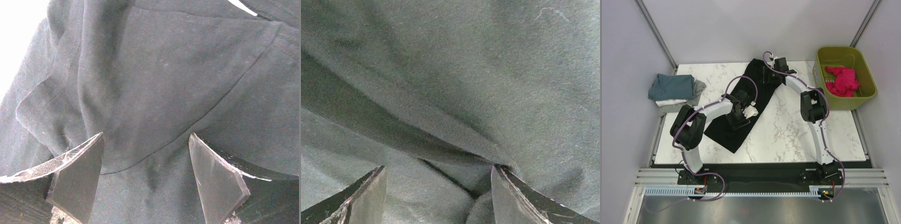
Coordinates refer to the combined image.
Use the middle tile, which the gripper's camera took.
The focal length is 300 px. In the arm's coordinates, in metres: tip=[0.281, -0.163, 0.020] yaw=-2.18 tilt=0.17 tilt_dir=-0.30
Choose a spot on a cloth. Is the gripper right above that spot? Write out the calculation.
Cloth: pixel (422, 65)
Spot straight below the gripper: (438, 160)
Offset right in the image ≈ -0.006 m
Offset up in the image ≈ 0.054 m
Image right, in the arm's axes = (cos(yaw), sin(yaw)) = (cos(-2.18), sin(-2.18)) = (-0.572, -0.820)
Image up, in the arm's axes = (-sin(yaw), cos(yaw)) = (0.820, -0.572)
Move = offset right × image right + offset up × image up = -0.006 × (-0.572, -0.820) + 0.054 × (0.820, -0.572) = (0.048, -0.026) m
New position = tip + move = (0.281, -0.163) + (0.048, -0.026) = (0.329, -0.189) m
Length of the move = √(0.048² + (-0.026)²) = 0.055 m
Lined up (within 0.02 m)? 0.055 ≥ 0.02, so no
